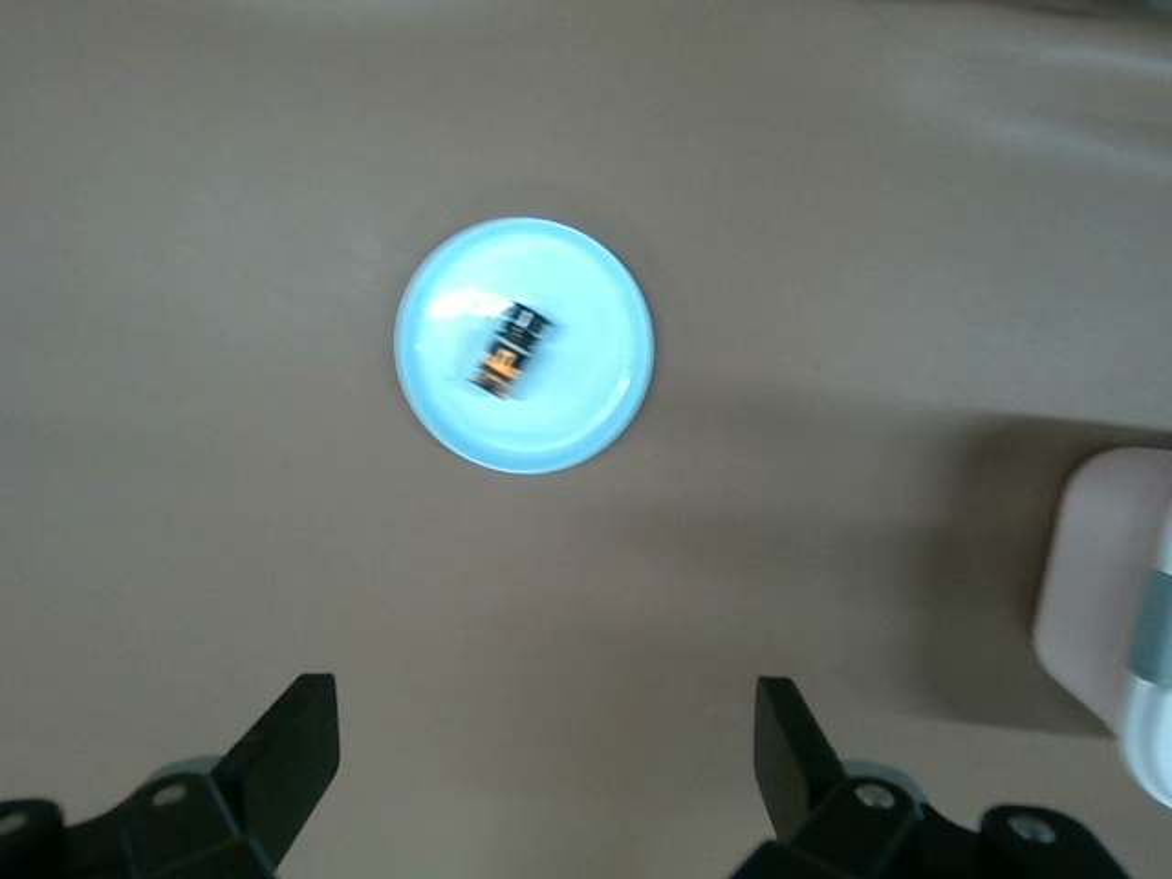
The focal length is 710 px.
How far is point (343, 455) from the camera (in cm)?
54.9
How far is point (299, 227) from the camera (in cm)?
52.4
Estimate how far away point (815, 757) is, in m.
0.117
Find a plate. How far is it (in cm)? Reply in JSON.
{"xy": [586, 396], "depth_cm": 53.8}
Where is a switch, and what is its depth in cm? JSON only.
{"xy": [506, 350], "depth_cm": 50.1}
